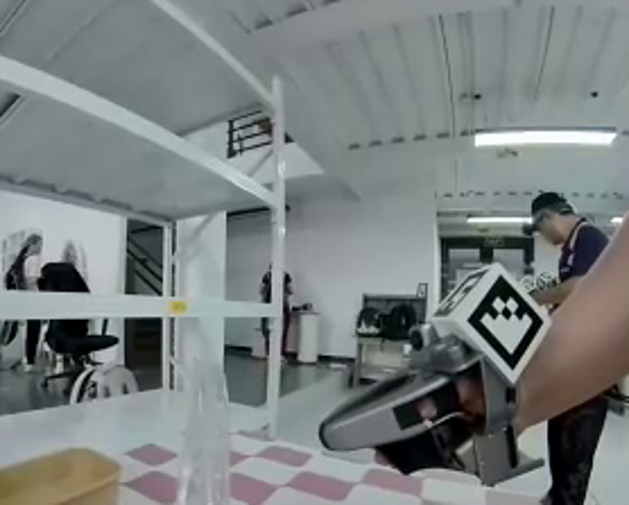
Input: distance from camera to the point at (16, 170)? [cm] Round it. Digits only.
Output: 83
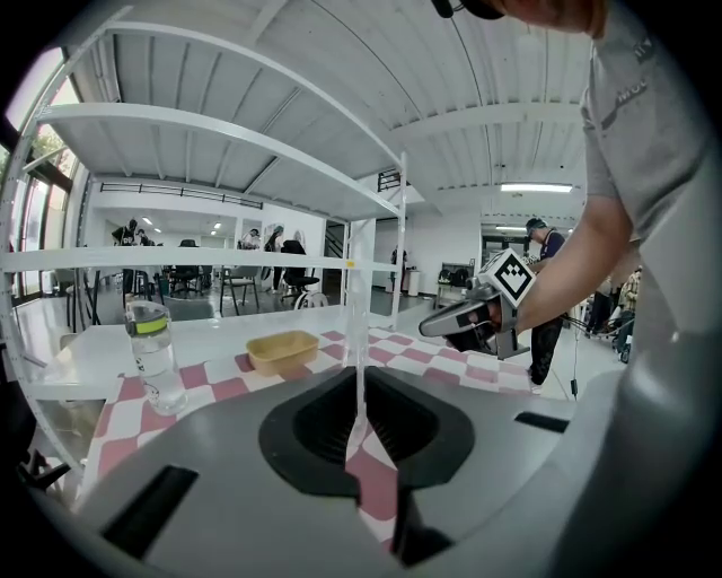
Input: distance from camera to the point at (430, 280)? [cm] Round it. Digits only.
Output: 466
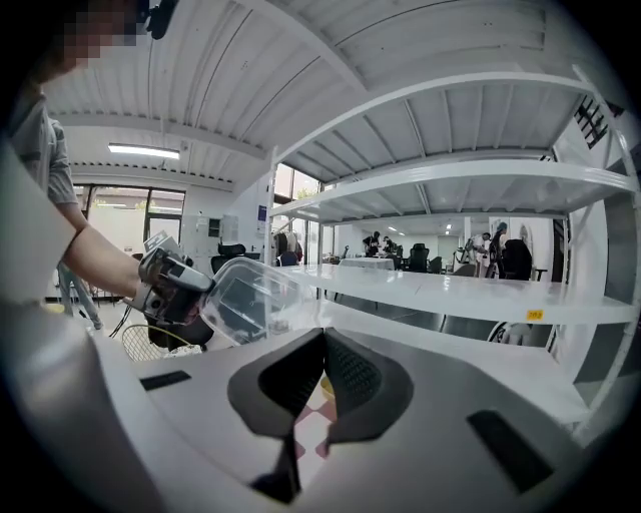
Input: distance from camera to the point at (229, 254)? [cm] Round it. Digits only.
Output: 157
